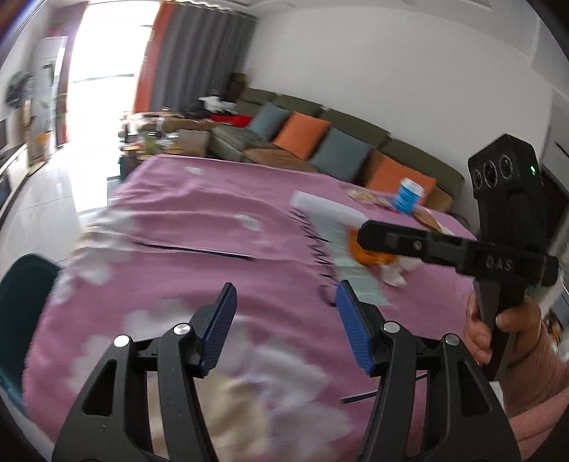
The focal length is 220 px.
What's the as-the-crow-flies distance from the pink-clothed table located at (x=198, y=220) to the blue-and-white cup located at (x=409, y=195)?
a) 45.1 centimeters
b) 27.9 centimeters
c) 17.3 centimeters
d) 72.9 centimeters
a
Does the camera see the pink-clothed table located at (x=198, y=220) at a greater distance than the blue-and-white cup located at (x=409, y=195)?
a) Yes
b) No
b
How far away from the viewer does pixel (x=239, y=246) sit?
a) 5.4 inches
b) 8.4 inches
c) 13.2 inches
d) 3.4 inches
b
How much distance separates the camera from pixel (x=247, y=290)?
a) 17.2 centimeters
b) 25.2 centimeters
a
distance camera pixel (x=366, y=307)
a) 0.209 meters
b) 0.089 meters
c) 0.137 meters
b
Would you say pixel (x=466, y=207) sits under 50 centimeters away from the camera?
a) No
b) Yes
a
